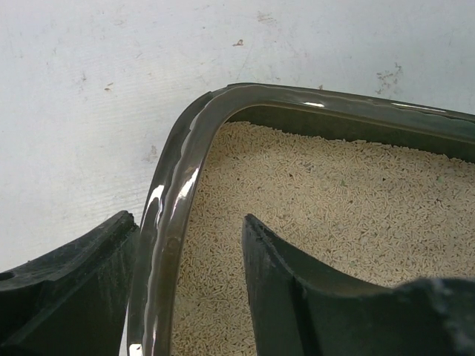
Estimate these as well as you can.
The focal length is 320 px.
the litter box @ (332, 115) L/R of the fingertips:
right
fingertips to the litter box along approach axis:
10.6 cm
